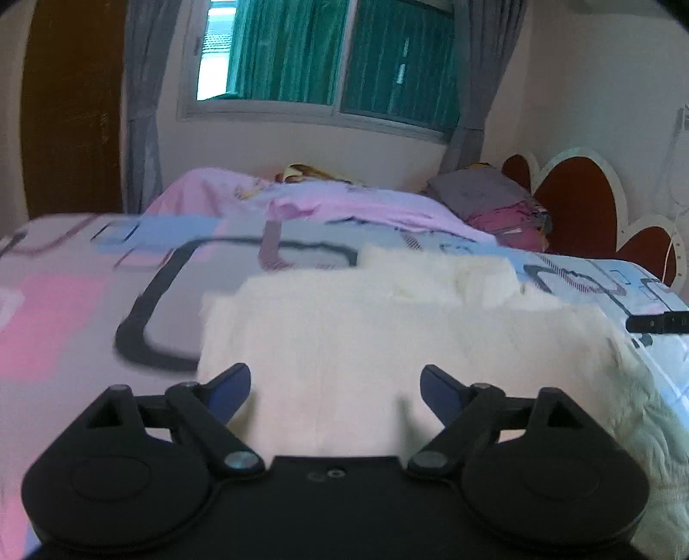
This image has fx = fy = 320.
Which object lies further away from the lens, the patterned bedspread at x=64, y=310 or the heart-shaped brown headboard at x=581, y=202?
heart-shaped brown headboard
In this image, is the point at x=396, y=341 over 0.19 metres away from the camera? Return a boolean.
True
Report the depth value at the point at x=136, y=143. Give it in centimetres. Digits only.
122
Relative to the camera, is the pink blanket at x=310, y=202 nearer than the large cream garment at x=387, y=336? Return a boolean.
False
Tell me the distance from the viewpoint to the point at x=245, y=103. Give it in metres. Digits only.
1.40
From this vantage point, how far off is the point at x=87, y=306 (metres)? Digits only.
0.25
